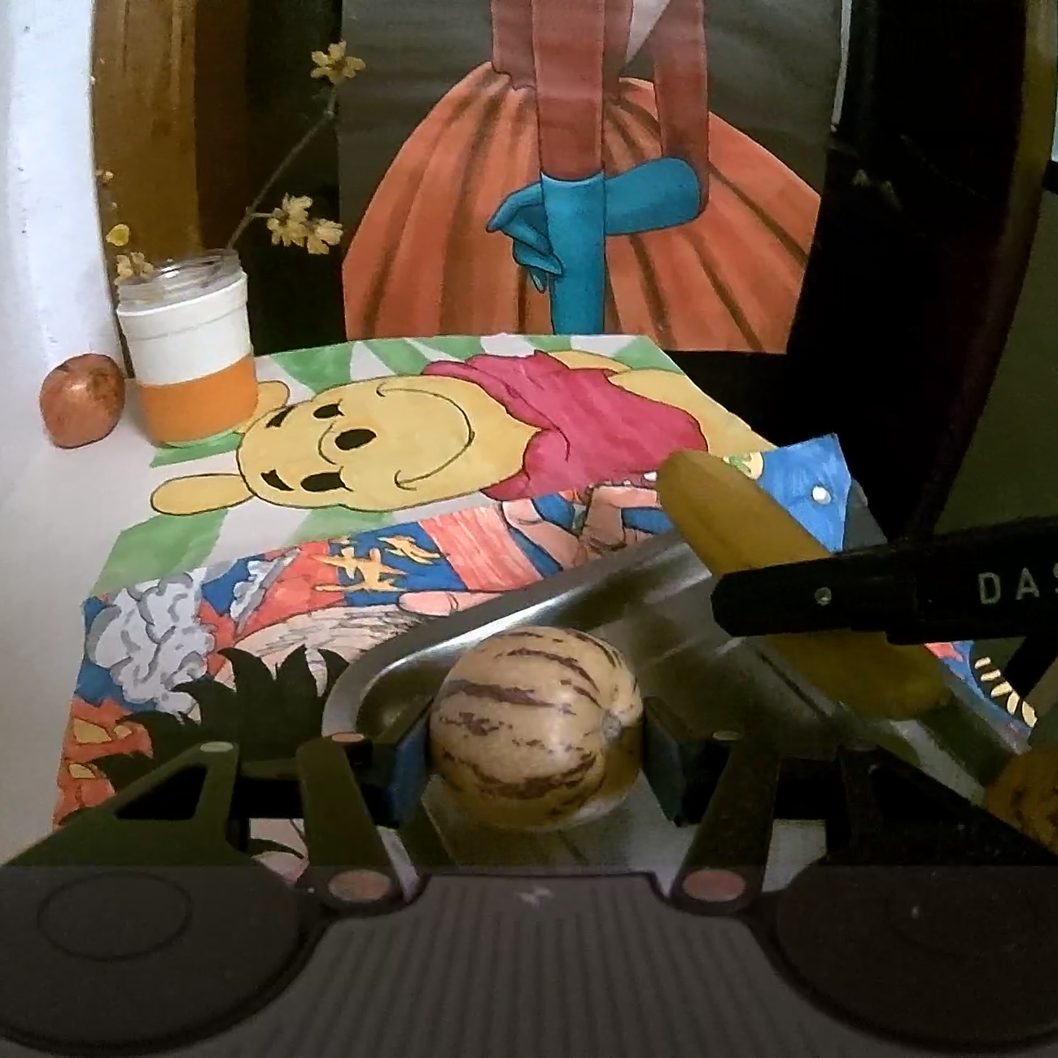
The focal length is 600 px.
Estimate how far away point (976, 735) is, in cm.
17.1
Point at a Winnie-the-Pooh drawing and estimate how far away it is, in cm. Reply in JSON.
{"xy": [506, 427], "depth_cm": 35.1}
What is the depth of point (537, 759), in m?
0.120
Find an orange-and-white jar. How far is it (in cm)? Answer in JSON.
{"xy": [181, 317], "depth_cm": 27.5}
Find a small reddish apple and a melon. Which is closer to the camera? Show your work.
Small reddish apple: at (81, 398), depth ≈ 30.0 cm
Melon: at (533, 721), depth ≈ 12.3 cm
Comparison: 12.3 < 30.0
Closer to the camera: melon
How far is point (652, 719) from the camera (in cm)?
12.6
